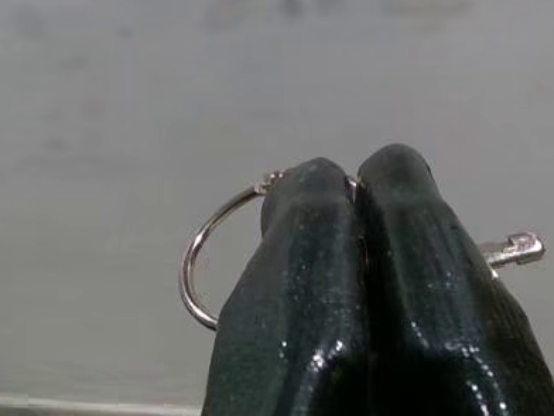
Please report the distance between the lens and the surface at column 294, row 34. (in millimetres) 837 millimetres
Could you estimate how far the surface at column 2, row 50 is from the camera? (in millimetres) 951 millimetres
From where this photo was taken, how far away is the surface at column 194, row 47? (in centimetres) 87.2 centimetres
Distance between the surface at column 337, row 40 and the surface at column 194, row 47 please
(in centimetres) 22.1 centimetres
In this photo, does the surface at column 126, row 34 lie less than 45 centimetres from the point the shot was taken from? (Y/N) N
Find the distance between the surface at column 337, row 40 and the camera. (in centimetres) 82.9 centimetres
